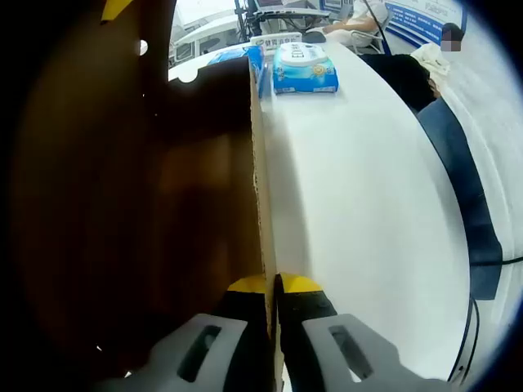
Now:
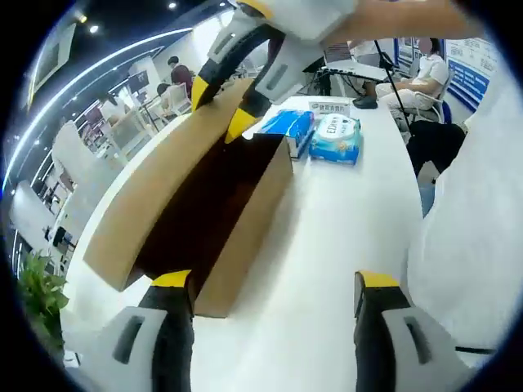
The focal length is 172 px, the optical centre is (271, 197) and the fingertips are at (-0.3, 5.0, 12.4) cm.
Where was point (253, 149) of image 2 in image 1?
[202, 90]
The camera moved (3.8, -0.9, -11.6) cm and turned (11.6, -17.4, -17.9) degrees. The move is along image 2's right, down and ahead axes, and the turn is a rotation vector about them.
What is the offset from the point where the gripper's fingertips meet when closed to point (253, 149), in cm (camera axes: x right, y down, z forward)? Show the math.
Match in image 1: (202, 90)
Lens distortion: too large to triangulate
Depth ≈ 31.8 cm
Right of the camera ≈ -3.4 cm
Down from the camera ≈ -9.2 cm
From the fingertips = (right, down, depth) - fingertips = (-3.4, -9.2, 31.8) - (-0.3, 5.0, 12.4) = (-3.1, -14.2, 19.4) cm
Between the fingers? no
